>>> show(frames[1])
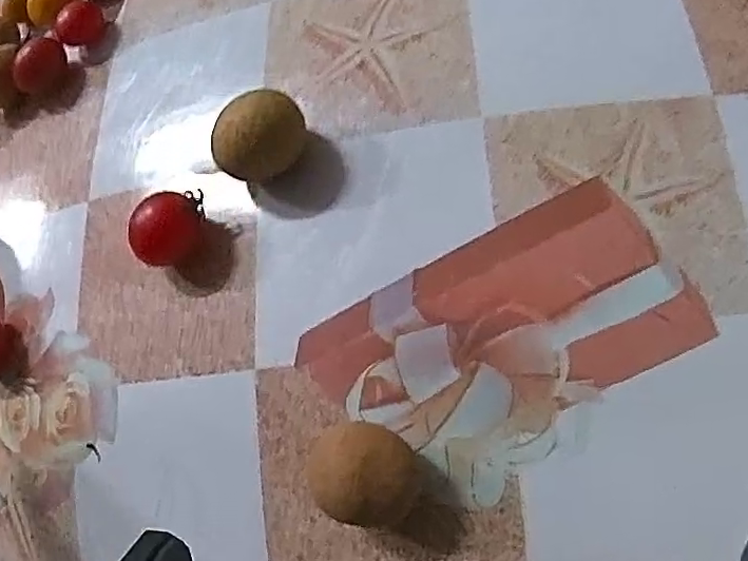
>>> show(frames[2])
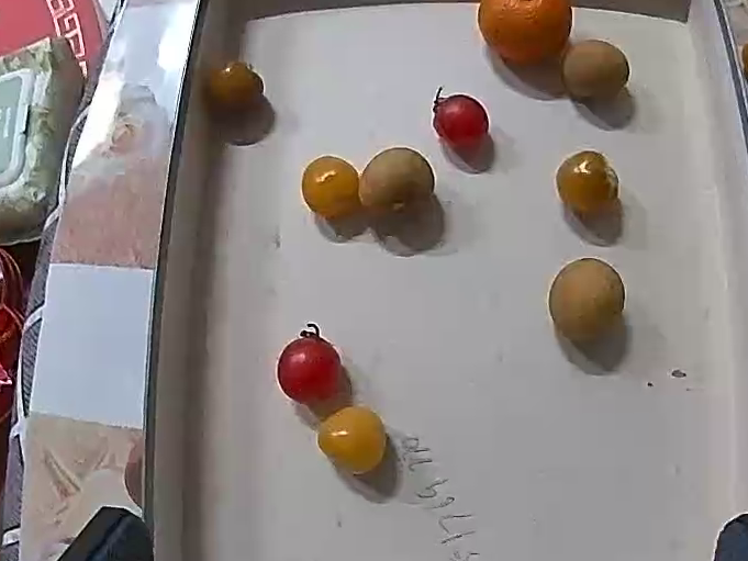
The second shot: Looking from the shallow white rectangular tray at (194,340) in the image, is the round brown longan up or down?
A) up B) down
A
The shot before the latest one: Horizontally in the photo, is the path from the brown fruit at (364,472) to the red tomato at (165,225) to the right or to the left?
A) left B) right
A
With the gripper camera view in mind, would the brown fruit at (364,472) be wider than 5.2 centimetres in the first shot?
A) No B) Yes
A
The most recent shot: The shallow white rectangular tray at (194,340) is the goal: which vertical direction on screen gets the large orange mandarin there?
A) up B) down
B
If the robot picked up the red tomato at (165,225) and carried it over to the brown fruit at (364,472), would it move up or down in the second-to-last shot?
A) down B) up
A
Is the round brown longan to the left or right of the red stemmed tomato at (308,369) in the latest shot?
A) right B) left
A
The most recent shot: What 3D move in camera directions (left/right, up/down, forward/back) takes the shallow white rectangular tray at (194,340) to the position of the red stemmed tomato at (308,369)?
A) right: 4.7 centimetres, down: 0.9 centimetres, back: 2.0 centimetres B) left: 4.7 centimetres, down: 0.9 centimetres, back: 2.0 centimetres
A
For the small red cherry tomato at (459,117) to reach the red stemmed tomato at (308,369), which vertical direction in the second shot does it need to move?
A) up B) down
B
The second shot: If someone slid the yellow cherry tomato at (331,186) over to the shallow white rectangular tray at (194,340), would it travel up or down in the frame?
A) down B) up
A
